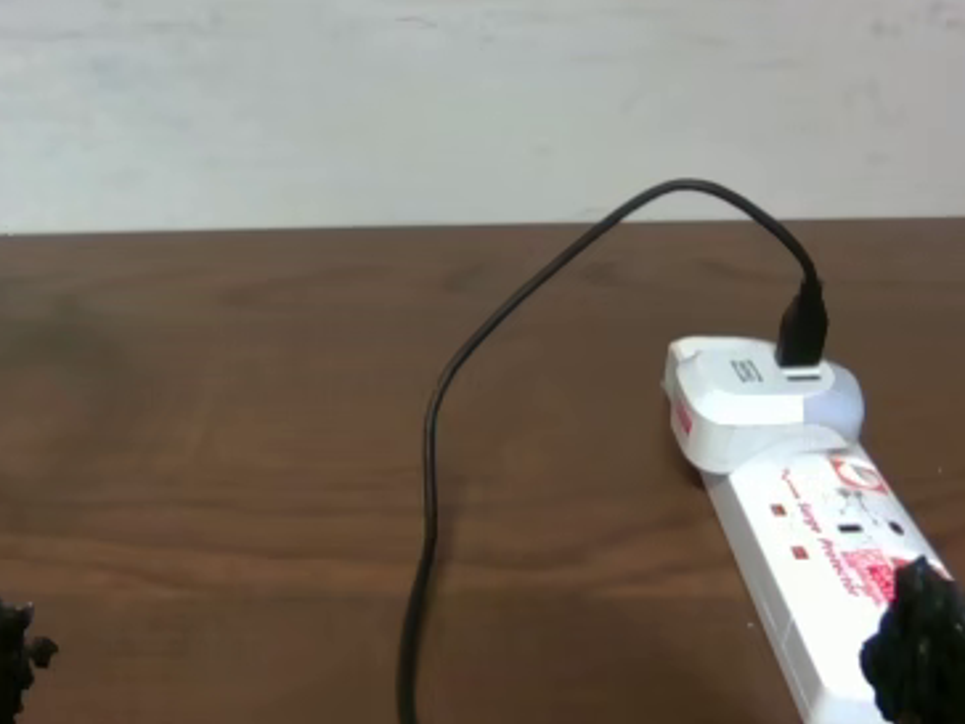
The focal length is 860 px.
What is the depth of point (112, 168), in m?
0.594
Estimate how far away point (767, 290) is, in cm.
51.2
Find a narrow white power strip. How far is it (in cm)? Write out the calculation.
Pixel: (815, 555)
Endpoints: (737, 566), (897, 494)
Apparent size = sqrt((897 - 737)**2 + (566 - 494)**2) = 175 px
Physical size ~ 6.4 cm
Distance = focal length * physical size / apparent size = 860 * 6.4 / 175 = 31.5 cm
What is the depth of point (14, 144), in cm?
58.6
